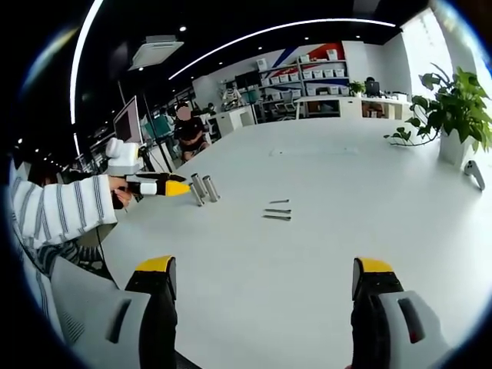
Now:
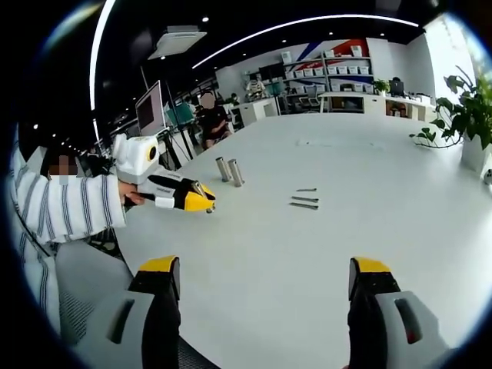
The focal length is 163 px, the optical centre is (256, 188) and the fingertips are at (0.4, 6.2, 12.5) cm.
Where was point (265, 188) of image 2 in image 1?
[239, 202]
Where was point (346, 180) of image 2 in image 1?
[319, 188]
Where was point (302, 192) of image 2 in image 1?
[275, 204]
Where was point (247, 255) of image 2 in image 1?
[224, 268]
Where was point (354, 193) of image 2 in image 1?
[327, 200]
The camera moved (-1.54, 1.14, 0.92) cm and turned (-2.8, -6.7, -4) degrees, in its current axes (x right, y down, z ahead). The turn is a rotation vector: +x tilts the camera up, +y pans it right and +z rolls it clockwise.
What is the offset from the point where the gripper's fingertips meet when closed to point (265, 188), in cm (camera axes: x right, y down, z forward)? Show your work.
In image 1: (239, 202)
Lens distortion: small
Corrected for the turn = (239, 202) rotated by (2.8, 6.7, 4) degrees = (257, 193)
Shift in x = 257 − 265 = -8 px, too small to triangulate
Depth ≈ 35.5 cm
Right of the camera = (x − centre x) × depth / focal length = (265 − 256) × 35.5 / 163 = 2.0 cm
Down from the camera = (y − centre y) × depth / focal length = (188 − 188) × 35.5 / 163 = 0.0 cm
Offset = (right, down, depth) − fingertips = (2.0, 0.0, 35.5) − (0.4, 6.2, 12.5) = (1.6, -6.2, 23.0) cm
Between the fingers? no
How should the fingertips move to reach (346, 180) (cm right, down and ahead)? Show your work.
In image 1: (319, 188)
Lens distortion: too large to triangulate
Depth ≈ 30.6 cm
Right of the camera ≈ 18.8 cm
Down from the camera ≈ -1.7 cm
Offset = (right, down, depth) − fingertips = (18.8, -1.7, 30.6) − (0.4, 6.2, 12.5) = (18.4, -7.9, 18.1) cm
Between the fingers? no
